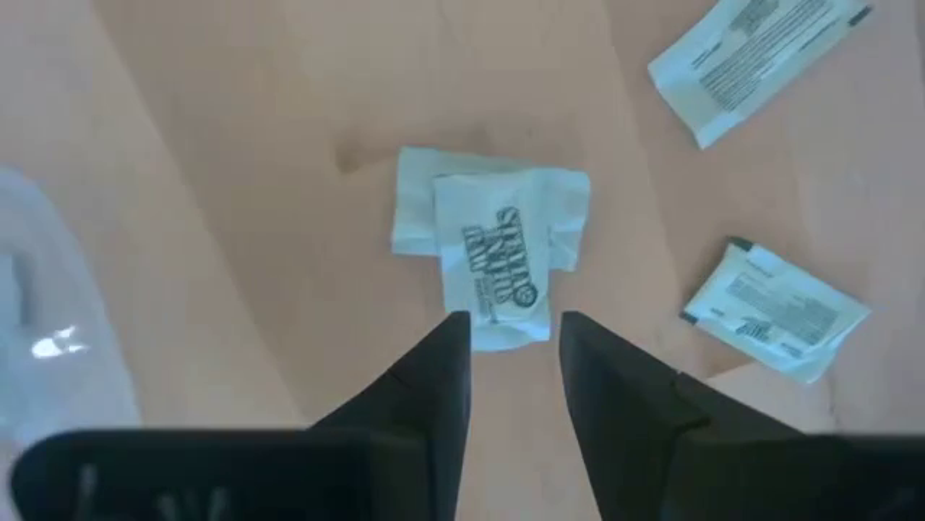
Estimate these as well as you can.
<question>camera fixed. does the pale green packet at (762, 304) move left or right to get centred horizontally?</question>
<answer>Left</answer>
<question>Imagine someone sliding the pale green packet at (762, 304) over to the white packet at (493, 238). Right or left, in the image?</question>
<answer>Left</answer>
